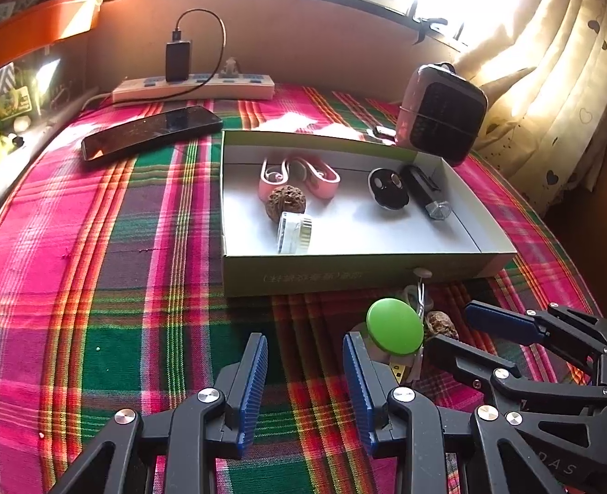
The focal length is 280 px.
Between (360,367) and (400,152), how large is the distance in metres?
0.249

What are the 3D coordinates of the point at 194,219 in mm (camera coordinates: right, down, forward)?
(-79, -21, 195)

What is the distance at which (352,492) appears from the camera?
3.80 inches

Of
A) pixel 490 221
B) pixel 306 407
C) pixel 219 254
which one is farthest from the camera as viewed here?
pixel 490 221

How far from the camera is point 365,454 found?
0.111 metres

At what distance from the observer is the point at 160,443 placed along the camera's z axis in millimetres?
59

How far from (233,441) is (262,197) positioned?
0.181 meters

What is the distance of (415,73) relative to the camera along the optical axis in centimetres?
29.5

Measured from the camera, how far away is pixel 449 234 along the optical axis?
0.248 meters

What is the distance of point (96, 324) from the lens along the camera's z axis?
12.6cm

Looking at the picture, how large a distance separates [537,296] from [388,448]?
28.3cm

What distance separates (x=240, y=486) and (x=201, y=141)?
295 mm

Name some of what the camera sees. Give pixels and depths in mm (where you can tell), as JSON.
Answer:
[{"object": "power strip", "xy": [193, 86], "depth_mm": 351}, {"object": "phone", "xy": [152, 132], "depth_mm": 254}, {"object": "curtain", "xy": [558, 84]}, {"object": "shallow green-and-white box", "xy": [350, 275], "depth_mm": 163}]

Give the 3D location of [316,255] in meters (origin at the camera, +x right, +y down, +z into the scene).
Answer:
(0.007, 0.004, 0.143)

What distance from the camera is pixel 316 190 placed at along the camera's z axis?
0.235 metres

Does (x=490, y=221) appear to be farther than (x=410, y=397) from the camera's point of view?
Yes

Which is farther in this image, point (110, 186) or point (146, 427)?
point (110, 186)

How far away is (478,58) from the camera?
1.428ft
